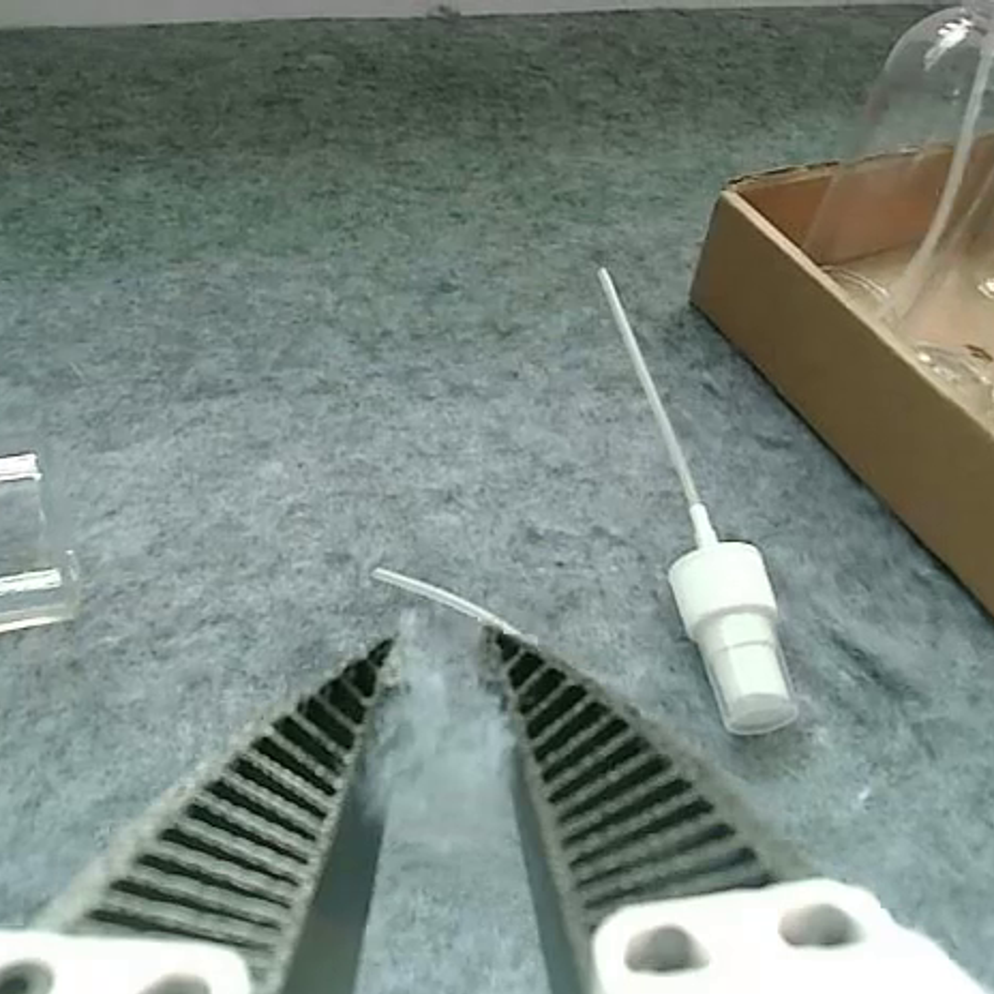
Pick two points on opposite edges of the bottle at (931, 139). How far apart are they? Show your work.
True size: about 3.5 cm
Edge pixels: (870, 96), (966, 164)
Size in the image = sqrt((966 - 870)^2 + (164 - 96)^2) = 118 px
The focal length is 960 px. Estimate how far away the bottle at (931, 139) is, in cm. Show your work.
Distance from the camera = focal length * true size / size in the image = 960 * 3.5 / 118 = 28.5 cm
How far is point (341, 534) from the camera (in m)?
0.24
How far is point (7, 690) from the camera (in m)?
0.21
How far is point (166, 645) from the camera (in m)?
0.22
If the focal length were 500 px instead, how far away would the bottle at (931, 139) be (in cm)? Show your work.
Distance from the camera = focal length * true size / size in the image = 500 * 3.5 / 118 = 14.8 cm
